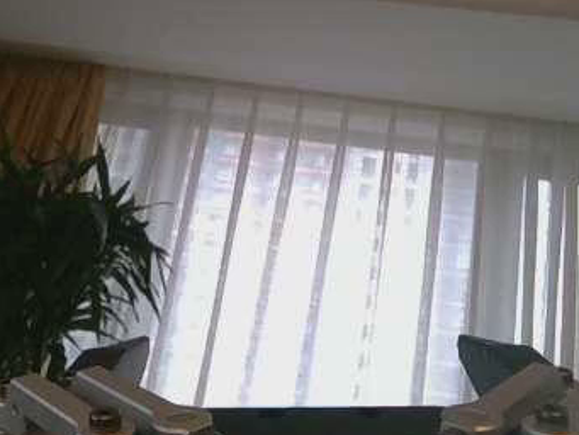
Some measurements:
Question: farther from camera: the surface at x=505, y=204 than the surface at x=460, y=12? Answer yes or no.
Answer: Yes

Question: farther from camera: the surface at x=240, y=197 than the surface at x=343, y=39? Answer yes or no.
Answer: Yes

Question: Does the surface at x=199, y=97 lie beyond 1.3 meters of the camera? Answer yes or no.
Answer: Yes

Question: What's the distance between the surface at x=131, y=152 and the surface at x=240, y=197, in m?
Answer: 0.51 meters

